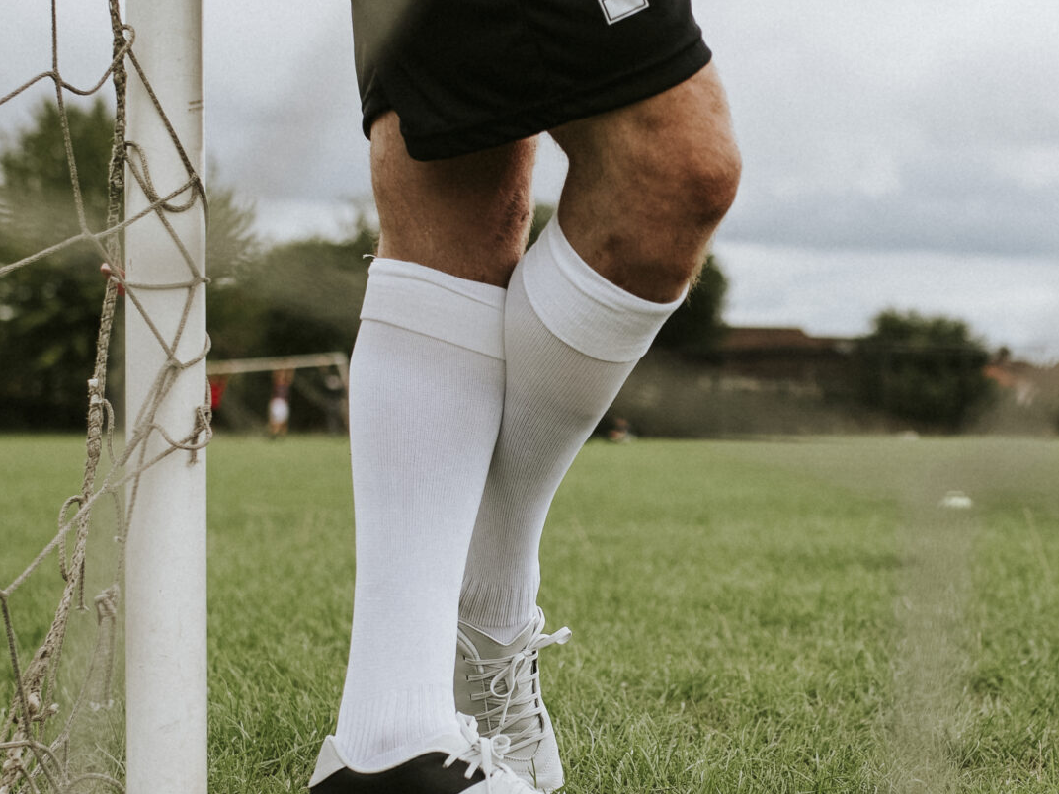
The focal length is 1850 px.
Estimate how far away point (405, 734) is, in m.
1.45
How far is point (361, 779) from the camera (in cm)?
145.1
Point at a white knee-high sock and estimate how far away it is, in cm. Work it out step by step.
Location: (415, 502)
Edges: (390, 765), (436, 270)
Apparent size = √((436 − 390)² + (765 − 270)²) = 497 px
True size ≈ 40.1 cm
Distance from the camera = focal length × true size ÷ apparent size = 1850 × 40.1 ÷ 497 = 149.3 cm
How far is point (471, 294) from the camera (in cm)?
150.7
